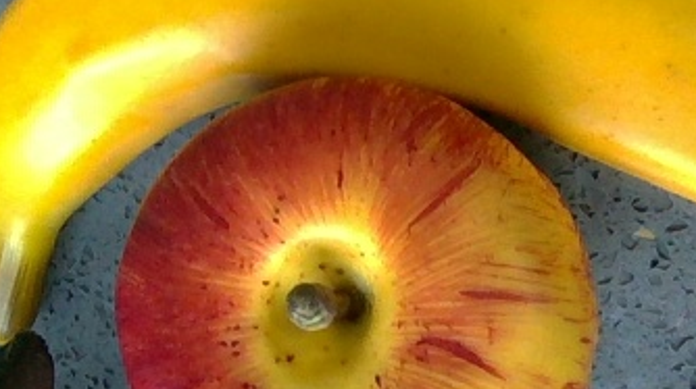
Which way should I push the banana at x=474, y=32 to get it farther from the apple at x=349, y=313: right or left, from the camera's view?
right

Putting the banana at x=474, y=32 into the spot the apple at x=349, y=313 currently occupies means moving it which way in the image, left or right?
left

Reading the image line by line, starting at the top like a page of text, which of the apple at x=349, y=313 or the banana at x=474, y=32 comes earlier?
the banana

